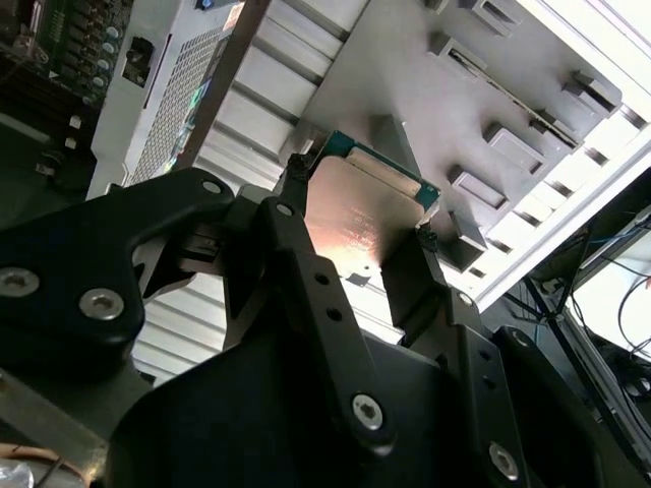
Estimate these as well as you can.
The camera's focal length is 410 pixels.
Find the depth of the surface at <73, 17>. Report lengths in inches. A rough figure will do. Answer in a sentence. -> The surface at <73, 17> is at a depth of 11in.
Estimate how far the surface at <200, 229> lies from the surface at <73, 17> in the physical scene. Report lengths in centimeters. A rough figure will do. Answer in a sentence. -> The real-world distance between the surface at <73, 17> and the surface at <200, 229> is approximately 28cm.
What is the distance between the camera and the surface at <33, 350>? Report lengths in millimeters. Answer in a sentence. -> The estimated depth of the surface at <33, 350> from the camera is 57mm.
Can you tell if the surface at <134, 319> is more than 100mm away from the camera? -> no
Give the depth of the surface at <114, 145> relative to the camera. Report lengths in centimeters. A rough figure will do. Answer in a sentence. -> The surface at <114, 145> has a depth from the camera of 19cm.
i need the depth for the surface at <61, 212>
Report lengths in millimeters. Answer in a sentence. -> The surface at <61, 212> lies at roughly 75mm from the camera.
